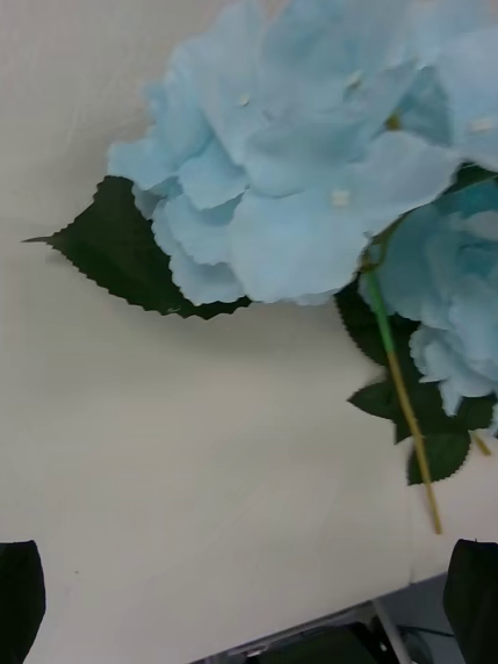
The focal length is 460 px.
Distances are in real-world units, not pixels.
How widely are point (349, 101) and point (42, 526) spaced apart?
22.1cm

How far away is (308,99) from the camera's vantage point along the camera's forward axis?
12.1 cm

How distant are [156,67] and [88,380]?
13.9 cm

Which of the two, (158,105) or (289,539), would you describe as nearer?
(158,105)

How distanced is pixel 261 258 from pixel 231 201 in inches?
0.92

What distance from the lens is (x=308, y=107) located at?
0.120m

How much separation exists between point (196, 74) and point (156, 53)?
0.246 ft

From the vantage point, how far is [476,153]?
0.119 m

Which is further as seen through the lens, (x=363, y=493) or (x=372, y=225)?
(x=363, y=493)

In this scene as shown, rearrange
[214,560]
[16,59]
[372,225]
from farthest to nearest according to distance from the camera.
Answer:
[214,560], [16,59], [372,225]

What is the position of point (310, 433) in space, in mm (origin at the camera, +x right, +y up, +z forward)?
(33, -54, 244)

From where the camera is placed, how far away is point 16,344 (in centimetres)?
19.7

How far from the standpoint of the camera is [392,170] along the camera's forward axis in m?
0.121

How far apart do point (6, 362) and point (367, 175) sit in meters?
0.166

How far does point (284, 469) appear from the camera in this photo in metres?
0.244

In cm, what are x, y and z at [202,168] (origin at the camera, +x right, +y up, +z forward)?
(-1.4, 4.8, 13.3)

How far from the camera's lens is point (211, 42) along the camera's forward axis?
13.3cm

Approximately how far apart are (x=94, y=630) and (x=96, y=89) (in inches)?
10.25

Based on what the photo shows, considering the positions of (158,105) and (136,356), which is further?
(136,356)

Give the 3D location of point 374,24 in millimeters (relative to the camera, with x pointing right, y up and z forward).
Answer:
(32, 79, 116)

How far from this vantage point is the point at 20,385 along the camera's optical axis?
0.201 metres

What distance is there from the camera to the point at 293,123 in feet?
0.388

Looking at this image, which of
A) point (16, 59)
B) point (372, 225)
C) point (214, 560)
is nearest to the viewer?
point (372, 225)
